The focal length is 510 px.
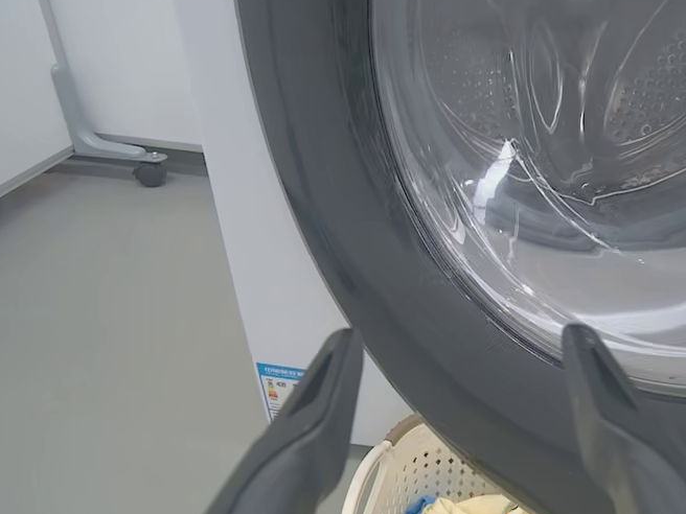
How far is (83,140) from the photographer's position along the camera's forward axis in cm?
125.8

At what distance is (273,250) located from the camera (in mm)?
457

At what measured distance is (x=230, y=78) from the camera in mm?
382

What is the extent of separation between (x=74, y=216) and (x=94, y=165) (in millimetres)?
213

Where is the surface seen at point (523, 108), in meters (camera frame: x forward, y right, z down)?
(0.375, 0.135, -0.113)

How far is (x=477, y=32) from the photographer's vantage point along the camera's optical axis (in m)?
0.351

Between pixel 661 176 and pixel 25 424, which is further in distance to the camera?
pixel 25 424

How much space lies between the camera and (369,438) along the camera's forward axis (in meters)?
0.559

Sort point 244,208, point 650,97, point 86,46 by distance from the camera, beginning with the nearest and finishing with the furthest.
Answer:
point 650,97, point 244,208, point 86,46

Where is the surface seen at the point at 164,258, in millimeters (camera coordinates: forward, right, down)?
(985, -307, 6)

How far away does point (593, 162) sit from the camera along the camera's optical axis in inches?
14.92

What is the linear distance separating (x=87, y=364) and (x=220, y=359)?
0.565 ft

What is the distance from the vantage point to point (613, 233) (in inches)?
14.70

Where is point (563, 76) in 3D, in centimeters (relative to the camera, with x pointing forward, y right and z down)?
(36.0, 16.0, -13.4)

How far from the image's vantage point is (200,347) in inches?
30.53

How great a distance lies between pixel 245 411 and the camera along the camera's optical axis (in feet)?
2.189

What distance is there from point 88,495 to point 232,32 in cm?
49.7

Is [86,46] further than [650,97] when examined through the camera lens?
Yes

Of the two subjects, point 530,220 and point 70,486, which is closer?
point 530,220

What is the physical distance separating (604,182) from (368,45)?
0.208 meters

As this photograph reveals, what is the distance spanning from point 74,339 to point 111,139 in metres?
0.611

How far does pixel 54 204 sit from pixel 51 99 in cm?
21.5

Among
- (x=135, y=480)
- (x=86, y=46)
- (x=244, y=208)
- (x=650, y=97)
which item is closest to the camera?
(x=650, y=97)
